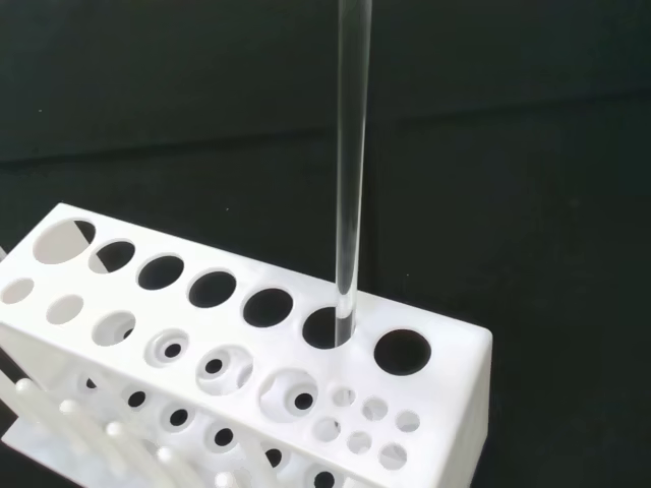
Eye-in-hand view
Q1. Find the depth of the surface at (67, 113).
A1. 54.1 centimetres

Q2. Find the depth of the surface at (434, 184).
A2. 41.9 centimetres

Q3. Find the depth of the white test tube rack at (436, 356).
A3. 23.1 centimetres

